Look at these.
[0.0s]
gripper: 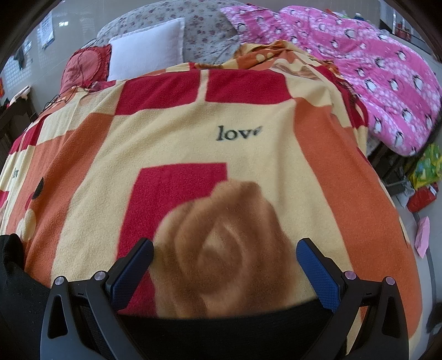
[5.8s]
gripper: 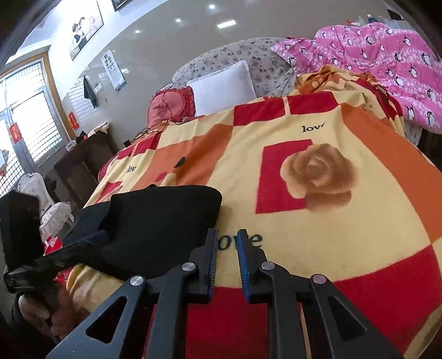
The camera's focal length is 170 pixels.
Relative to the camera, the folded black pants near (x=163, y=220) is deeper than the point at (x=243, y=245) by 8 centimetres.
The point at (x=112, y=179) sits 45 centimetres from the camera.
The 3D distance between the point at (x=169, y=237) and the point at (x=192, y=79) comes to 112 centimetres.
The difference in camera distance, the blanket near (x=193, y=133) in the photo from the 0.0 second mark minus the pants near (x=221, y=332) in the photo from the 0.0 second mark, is 11 centimetres.
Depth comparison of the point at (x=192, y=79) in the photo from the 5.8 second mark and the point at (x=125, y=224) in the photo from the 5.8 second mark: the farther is the point at (x=192, y=79) in the photo from the 5.8 second mark.
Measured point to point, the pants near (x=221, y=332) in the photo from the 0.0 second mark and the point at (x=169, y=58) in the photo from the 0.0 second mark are 81 centimetres apart.
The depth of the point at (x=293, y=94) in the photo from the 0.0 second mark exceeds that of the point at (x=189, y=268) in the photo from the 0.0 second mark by 10 centimetres.
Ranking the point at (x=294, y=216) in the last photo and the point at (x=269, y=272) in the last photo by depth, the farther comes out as the point at (x=294, y=216) in the last photo.
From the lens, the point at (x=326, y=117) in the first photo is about 18 centimetres away.
